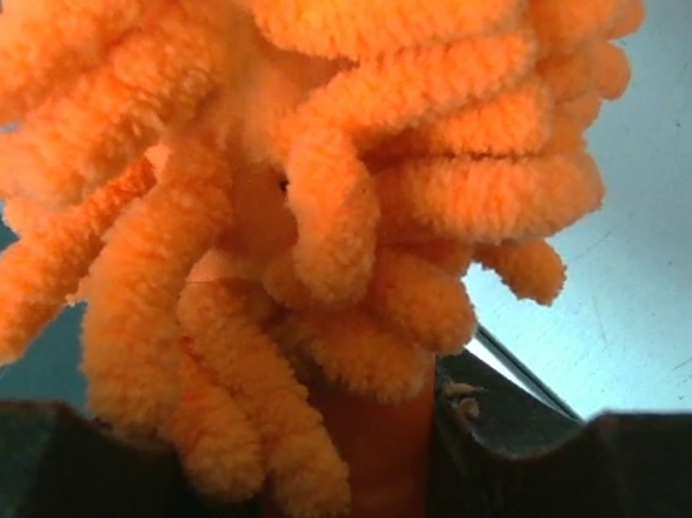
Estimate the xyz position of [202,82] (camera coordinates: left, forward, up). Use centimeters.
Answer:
(1.4, 6.6, 1.8)

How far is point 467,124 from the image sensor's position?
2.73 inches

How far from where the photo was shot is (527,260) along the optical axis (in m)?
0.087

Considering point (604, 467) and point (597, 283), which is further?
point (597, 283)

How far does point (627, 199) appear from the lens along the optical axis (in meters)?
0.265

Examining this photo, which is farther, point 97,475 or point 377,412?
point 377,412

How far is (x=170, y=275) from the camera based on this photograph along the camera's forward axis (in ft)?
0.220

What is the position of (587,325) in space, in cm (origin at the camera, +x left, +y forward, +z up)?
(-10.2, 27.9, -2.8)

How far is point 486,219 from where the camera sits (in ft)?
0.229

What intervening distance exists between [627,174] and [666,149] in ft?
0.056

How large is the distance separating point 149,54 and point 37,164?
1.5 centimetres

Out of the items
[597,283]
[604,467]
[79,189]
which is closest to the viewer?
[604,467]

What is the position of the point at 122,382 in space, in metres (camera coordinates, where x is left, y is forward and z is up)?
(0.021, 0.062, -0.011)

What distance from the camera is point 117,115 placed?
6.4 centimetres

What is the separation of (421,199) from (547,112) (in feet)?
0.054

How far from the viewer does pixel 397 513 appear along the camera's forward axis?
84mm

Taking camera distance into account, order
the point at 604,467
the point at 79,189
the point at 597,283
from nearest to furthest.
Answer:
1. the point at 604,467
2. the point at 79,189
3. the point at 597,283

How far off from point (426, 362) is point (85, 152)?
1.70 inches

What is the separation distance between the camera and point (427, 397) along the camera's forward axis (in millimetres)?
81

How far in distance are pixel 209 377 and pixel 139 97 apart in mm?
29

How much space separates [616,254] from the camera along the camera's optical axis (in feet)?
0.886
